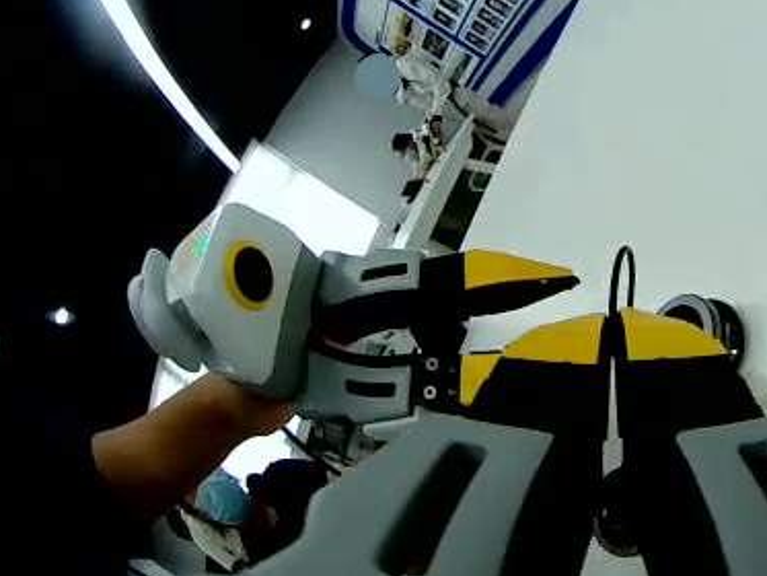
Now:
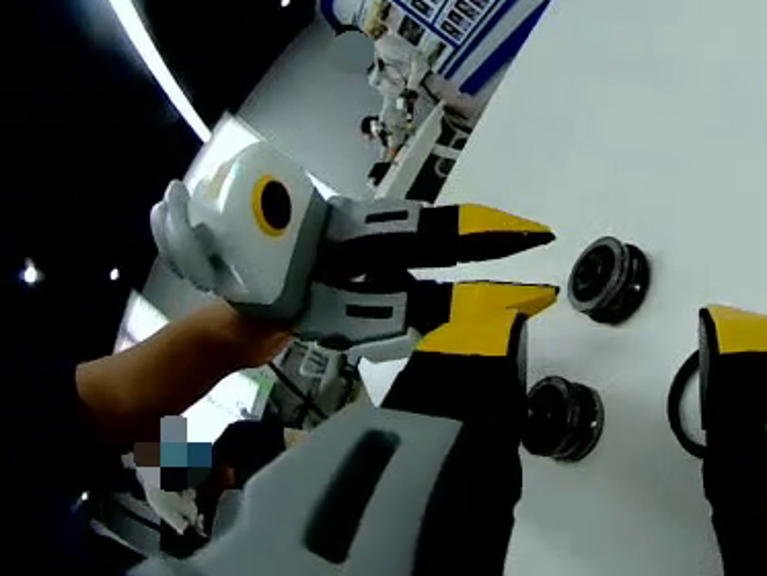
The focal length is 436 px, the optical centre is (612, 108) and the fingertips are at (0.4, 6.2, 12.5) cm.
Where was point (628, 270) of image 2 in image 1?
[719, 338]
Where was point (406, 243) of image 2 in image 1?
[407, 301]
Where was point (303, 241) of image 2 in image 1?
[292, 308]
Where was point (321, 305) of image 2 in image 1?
[319, 381]
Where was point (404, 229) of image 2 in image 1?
[404, 285]
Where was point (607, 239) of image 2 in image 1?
[687, 297]
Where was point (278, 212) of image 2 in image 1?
[257, 284]
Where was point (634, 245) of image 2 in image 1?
[720, 301]
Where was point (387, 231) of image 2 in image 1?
[386, 289]
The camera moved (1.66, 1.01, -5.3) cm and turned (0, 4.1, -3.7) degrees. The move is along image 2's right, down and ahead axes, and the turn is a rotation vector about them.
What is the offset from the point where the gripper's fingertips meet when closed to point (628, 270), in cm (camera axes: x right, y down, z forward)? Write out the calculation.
Match in image 1: (719, 338)
Lens distortion: too large to triangulate
Depth by eye ≈ 19.3 cm
Right of the camera ≈ 0.7 cm
Down from the camera ≈ 7.5 cm
From the fingertips = (right, down, depth) − fingertips = (0.7, 7.5, 19.3) − (0.4, 6.2, 12.5) = (0.3, 1.3, 6.8) cm
If I closed now, would that point be between the fingertips? no
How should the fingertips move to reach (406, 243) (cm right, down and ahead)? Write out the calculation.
Match in image 1: (407, 301)
Lens distortion: too large to triangulate
Depth by eye ≈ 20.2 cm
Right of the camera ≈ -10.8 cm
Down from the camera ≈ 7.1 cm
From the fingertips = (right, down, depth) − fingertips = (-10.8, 7.1, 20.2) − (0.4, 6.2, 12.5) = (-11.2, 0.9, 7.7) cm
If I closed now, would that point be between the fingertips? no
